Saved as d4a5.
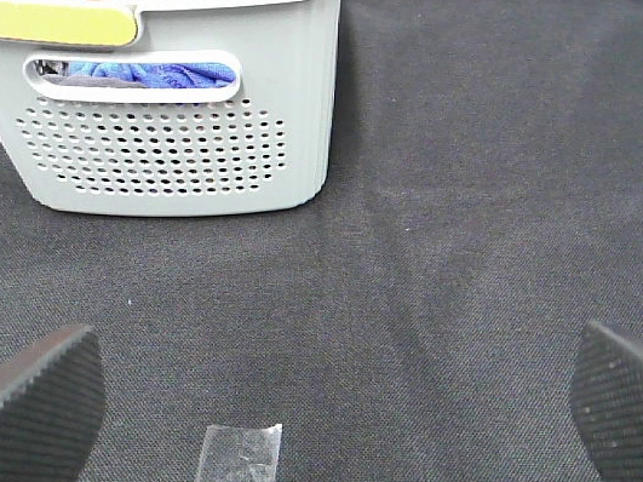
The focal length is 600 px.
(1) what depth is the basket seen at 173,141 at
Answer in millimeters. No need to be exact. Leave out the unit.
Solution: 378
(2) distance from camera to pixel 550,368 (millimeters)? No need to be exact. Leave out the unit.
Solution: 363
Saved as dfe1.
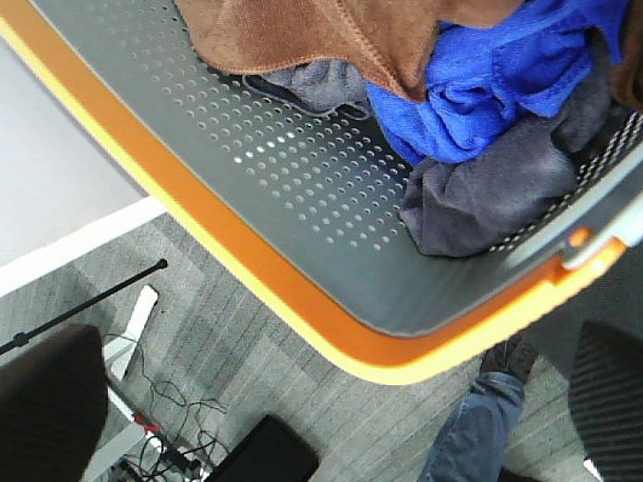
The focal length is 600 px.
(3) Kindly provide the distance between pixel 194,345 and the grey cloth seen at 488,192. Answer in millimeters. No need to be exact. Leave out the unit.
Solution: 2109
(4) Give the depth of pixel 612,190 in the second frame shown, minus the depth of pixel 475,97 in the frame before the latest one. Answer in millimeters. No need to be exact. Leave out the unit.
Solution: -307
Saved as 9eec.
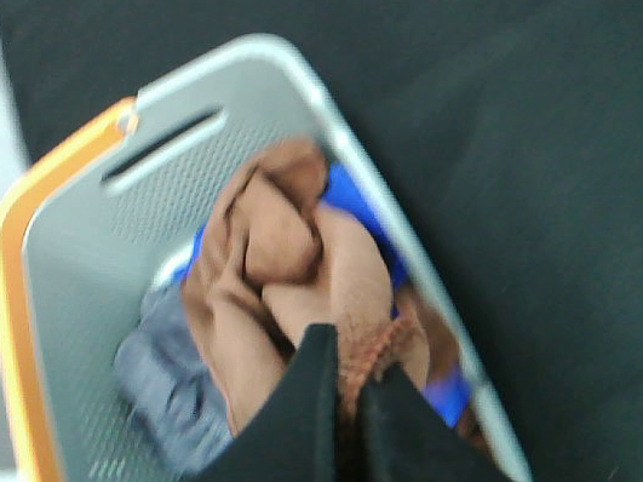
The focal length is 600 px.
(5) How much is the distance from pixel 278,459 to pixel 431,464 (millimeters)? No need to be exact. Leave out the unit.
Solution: 18
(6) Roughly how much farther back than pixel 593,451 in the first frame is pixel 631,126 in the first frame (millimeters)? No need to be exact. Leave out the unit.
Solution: 383
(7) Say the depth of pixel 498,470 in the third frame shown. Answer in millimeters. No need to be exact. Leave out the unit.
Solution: 72
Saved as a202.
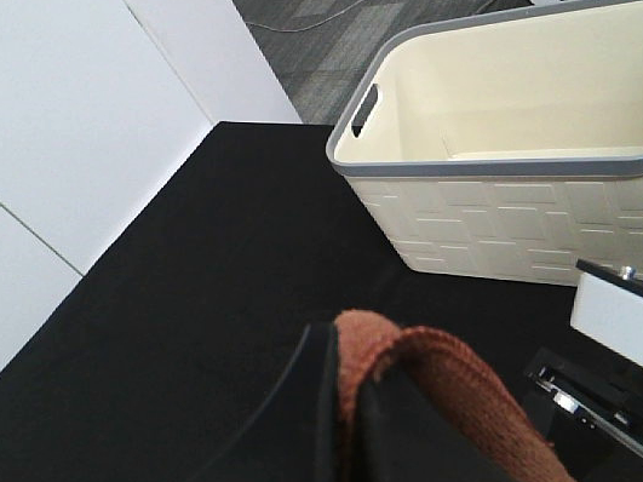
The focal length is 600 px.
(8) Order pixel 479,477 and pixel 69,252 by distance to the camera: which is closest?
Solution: pixel 479,477
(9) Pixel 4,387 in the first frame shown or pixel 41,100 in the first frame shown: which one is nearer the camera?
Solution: pixel 4,387 in the first frame shown
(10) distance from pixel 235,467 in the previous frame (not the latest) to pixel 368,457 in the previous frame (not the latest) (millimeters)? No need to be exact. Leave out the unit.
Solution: 17
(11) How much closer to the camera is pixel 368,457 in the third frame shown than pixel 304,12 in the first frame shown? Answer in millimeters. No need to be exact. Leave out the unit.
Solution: 233
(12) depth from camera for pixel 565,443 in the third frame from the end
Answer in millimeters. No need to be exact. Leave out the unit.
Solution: 1471
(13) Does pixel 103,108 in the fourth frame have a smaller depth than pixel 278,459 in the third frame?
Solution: no
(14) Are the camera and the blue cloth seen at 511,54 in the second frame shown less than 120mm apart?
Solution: no
